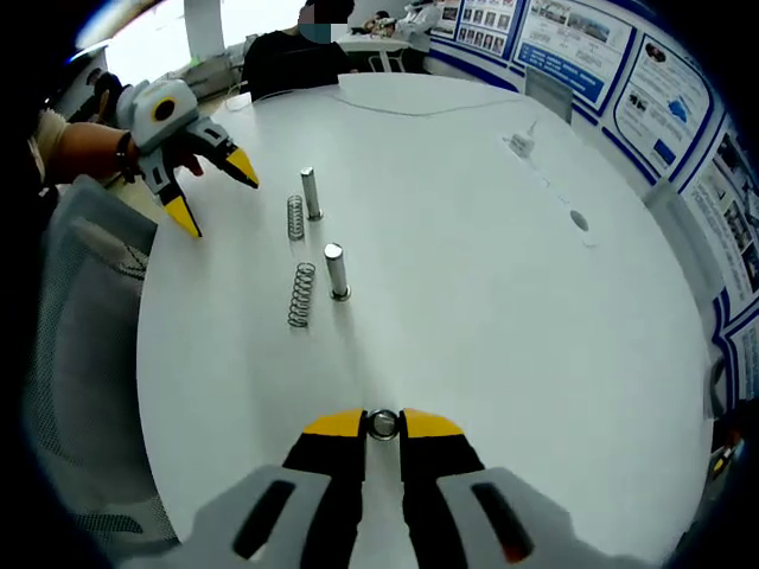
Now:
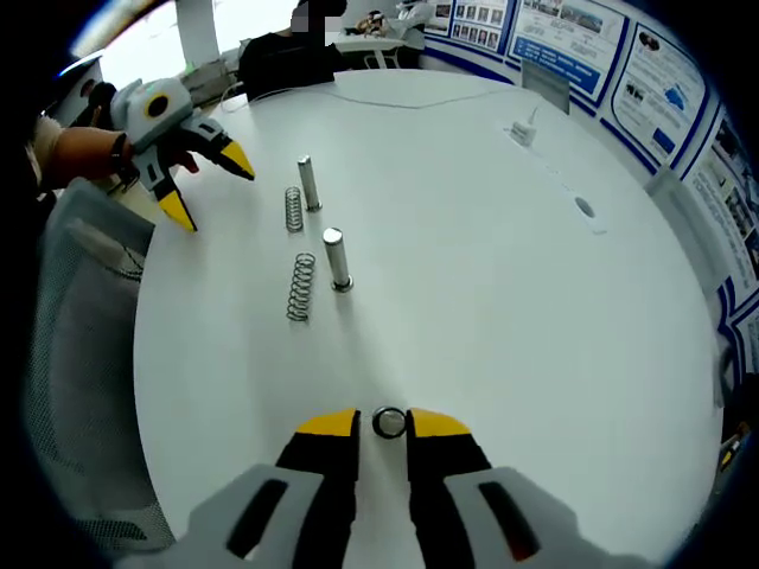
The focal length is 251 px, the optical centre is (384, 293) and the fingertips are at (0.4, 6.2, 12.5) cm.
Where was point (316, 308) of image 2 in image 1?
[315, 315]
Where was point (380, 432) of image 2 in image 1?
[374, 433]
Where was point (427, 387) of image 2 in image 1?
[420, 390]
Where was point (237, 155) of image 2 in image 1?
[242, 163]
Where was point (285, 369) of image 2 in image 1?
[285, 373]
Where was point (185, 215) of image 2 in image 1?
[190, 220]
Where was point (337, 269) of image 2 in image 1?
[336, 281]
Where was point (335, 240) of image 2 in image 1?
[335, 255]
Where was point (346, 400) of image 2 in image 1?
[343, 403]
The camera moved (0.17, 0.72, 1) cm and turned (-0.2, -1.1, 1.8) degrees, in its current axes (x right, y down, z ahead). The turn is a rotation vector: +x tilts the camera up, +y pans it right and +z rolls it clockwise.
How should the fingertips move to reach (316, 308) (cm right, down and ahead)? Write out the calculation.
Match in image 1: (315, 315)
Lens distortion: small
Corrected for the turn = (315, 315) rotated by (0.2, 1.1, -1.8) degrees = (321, 316)
Shift in y = 316 − 308 = 8 px, too small to triangulate
Depth ≈ 18.0 cm
Right of the camera = (x − centre x) × depth ÷ focal length = (316 − 384) × 18.0 ÷ 251 = -4.9 cm
Down from the camera = (y − centre y) × depth ÷ focal length = (308 − 293) × 18.0 ÷ 251 = 1.1 cm
Offset = (right, down, depth) − fingertips = (-4.9, 1.1, 18.0) − (0.4, 6.2, 12.5) = (-5.3, -5.1, 5.5) cm
If I closed now, would that point be between the fingertips? no
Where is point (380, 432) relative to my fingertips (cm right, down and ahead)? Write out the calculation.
Match in image 1: (374, 433)
Lens distortion: too large to triangulate
Depth ≈ 13.7 cm
Right of the camera ≈ -0.3 cm
Down from the camera ≈ 8.5 cm
Offset = (right, down, depth) − fingertips = (-0.3, 8.5, 13.7) − (0.4, 6.2, 12.5) = (-0.7, 2.3, 1.2) cm
If I closed now, would that point be between the fingertips? no
